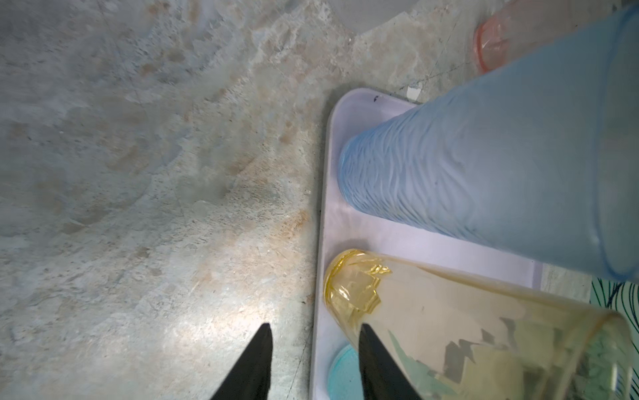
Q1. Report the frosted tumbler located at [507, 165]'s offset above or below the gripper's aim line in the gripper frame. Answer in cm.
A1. Up 6.5 cm.

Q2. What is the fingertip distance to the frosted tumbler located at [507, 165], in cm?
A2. 9.2 cm.

